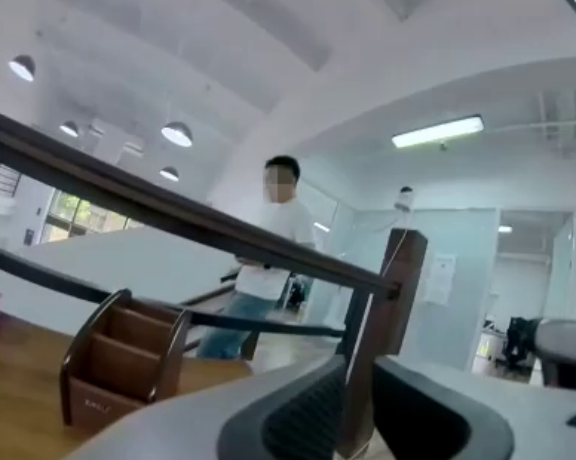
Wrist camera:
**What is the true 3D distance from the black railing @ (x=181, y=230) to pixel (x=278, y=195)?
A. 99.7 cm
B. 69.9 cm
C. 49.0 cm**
A. 99.7 cm

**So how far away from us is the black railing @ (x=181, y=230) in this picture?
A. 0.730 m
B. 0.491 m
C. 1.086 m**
B. 0.491 m

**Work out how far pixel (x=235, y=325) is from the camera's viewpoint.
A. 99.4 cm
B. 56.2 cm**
B. 56.2 cm

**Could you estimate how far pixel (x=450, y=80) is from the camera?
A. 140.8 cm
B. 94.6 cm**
B. 94.6 cm

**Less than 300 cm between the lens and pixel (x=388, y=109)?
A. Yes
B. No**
A. Yes

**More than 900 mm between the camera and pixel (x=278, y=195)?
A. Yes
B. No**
A. Yes

